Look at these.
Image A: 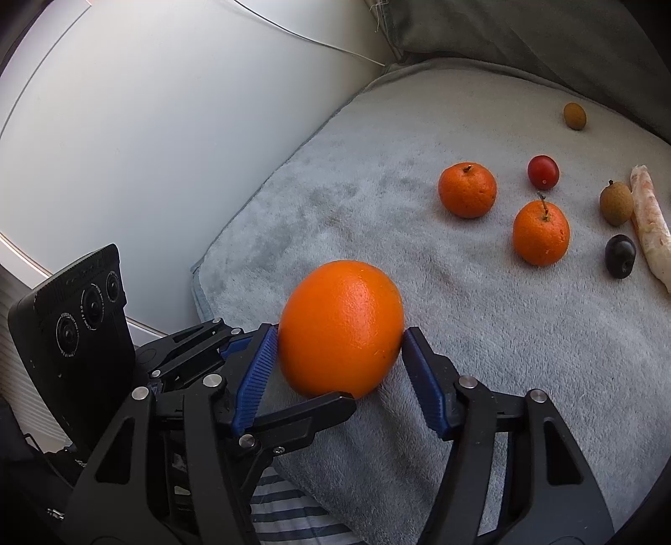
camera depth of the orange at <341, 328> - 10.6 cm
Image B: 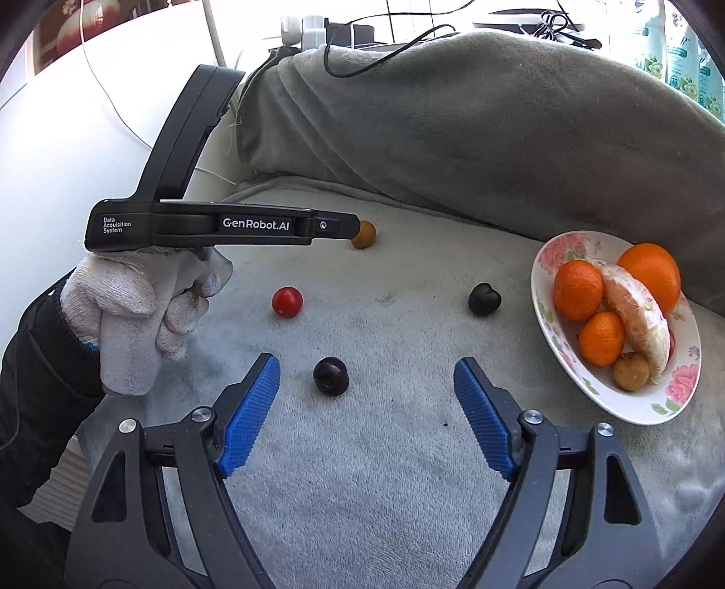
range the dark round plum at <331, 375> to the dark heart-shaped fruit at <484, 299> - 11.6 cm
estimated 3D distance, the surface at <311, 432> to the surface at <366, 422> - 3.5 cm
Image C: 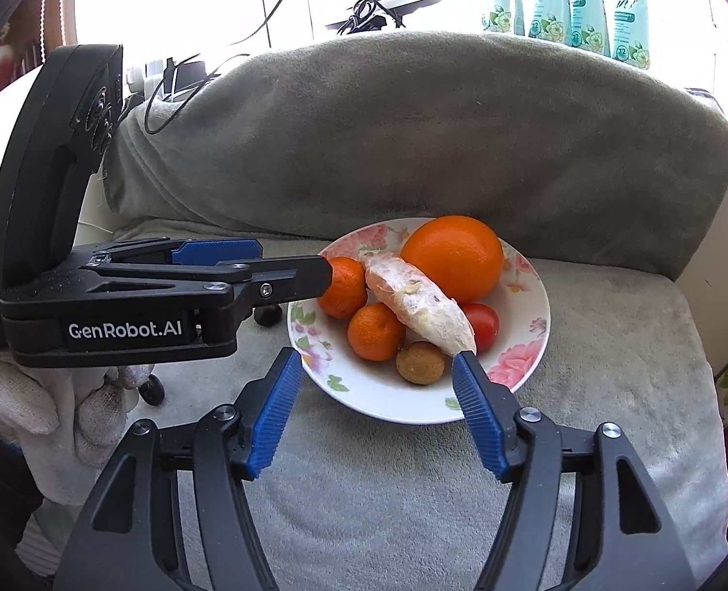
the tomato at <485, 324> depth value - 17.2 cm
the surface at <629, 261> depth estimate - 20.5 cm
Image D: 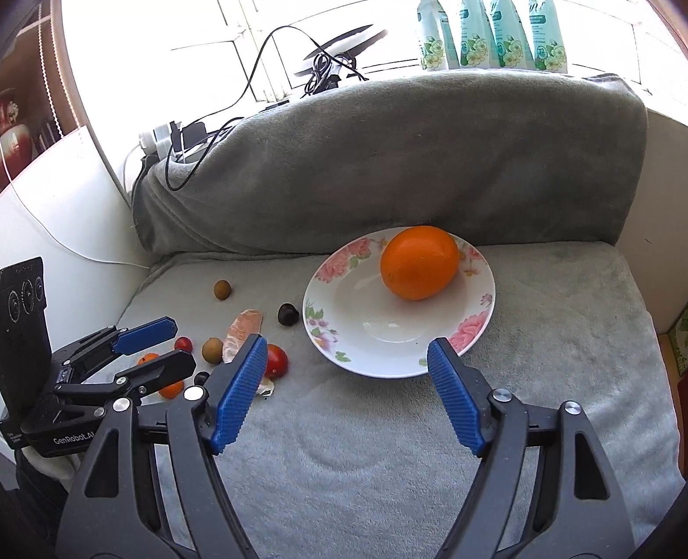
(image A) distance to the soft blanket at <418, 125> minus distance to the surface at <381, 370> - 11.6 cm
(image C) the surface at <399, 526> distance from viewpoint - 12.2 cm
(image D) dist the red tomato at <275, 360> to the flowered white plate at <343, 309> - 8.3 cm
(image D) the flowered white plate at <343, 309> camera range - 26.6 cm
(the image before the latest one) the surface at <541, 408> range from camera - 15.4 cm
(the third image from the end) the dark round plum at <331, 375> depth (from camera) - 16.1 cm
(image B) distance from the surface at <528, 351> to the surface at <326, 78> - 30.8 cm
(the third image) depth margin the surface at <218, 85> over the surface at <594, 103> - 6.0 cm
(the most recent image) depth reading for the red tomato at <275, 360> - 23.3 cm
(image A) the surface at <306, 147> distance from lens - 31.1 cm
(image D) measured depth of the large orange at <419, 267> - 22.0 cm
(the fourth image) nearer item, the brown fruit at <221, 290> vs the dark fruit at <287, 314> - the dark fruit
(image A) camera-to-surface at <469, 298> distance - 12.9 cm
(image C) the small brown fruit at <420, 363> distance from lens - 16.4 cm
